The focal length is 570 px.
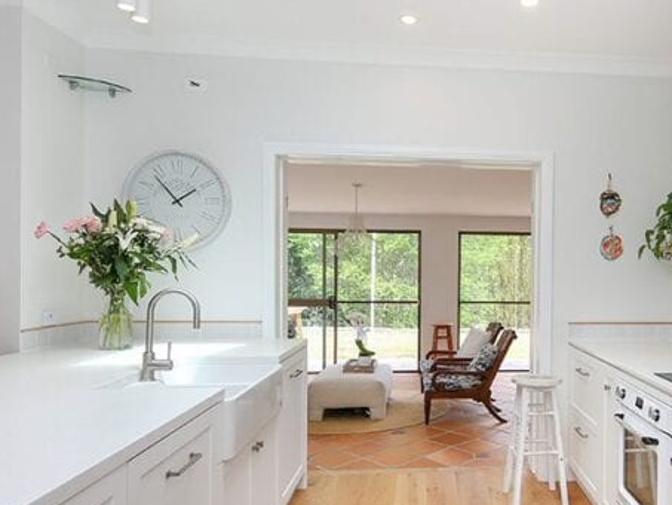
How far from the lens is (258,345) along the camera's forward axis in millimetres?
3052

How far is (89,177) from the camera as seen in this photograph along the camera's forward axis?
3.47m

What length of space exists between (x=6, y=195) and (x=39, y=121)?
390mm

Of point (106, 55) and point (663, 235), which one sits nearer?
point (663, 235)

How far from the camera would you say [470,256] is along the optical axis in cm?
831

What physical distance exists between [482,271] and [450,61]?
5530 millimetres

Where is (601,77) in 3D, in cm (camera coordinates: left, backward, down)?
(-157, -307, -103)

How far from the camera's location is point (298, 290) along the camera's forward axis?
28.4 feet

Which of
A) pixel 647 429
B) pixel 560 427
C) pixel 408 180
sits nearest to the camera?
pixel 647 429

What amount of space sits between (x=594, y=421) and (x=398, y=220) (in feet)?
19.6

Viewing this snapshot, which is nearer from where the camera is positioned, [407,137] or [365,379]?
[407,137]

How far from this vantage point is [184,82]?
341 centimetres

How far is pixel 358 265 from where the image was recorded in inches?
337

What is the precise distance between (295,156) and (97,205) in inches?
41.8

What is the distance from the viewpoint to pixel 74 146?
11.2 ft

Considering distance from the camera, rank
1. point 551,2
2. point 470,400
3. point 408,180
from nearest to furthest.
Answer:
1. point 551,2
2. point 470,400
3. point 408,180

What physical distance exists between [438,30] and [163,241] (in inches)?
66.8

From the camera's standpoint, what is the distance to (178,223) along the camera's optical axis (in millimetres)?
3393

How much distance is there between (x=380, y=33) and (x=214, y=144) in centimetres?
109

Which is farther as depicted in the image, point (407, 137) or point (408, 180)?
point (408, 180)

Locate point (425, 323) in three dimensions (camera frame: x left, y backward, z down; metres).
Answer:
(-1.39, -8.27, 1.05)

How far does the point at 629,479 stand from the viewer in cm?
214

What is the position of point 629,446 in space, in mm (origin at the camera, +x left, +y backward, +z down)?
(-1249, -2150, 829)
